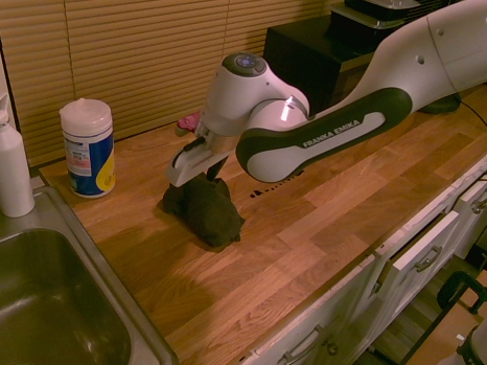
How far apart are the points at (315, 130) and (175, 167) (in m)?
0.281
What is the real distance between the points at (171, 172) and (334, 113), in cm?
32.6
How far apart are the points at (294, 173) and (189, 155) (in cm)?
19.8
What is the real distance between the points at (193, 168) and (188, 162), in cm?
3.9
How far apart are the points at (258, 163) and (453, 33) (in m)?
0.299
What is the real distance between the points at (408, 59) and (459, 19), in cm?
7.0
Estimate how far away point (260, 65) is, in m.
0.669
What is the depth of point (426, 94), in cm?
54.8
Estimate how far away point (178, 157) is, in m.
0.731
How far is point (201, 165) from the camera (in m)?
0.791
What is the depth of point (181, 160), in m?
0.745
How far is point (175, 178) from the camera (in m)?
0.769
